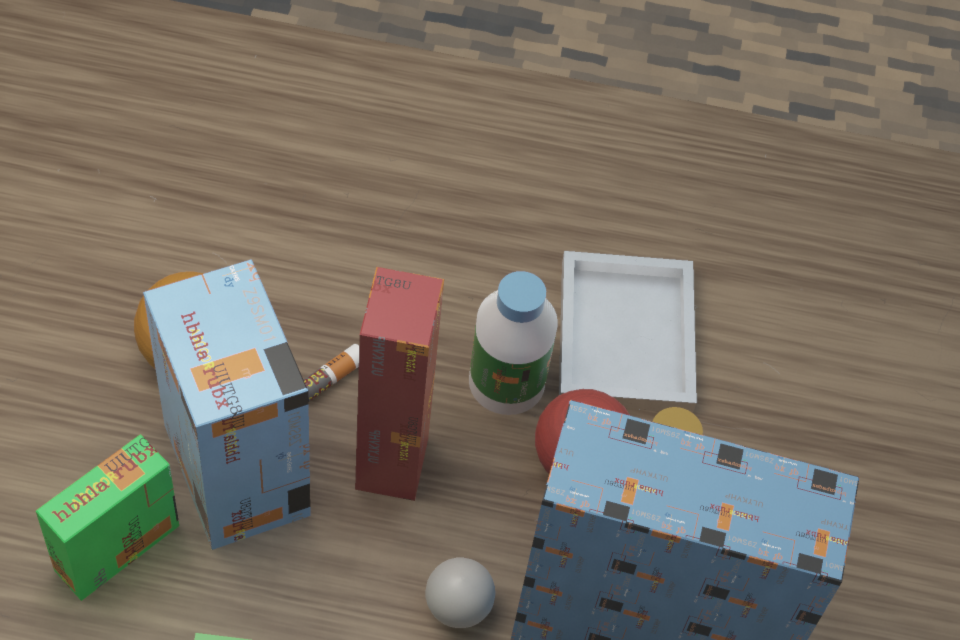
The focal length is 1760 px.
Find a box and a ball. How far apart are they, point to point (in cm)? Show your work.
Box: at (231, 402), depth ≈ 98.0 cm
Ball: at (460, 592), depth ≈ 105.8 cm
Offset across the image ≈ 17.3 cm
Depth offset = 105.8 - 98.0 = 7.8 cm
Distance = √(offset across the image² + depth offset²) = √(17.3² + 7.8²) = 19.0 cm
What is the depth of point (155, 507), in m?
1.067
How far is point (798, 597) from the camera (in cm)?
93.7
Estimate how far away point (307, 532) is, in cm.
111.7
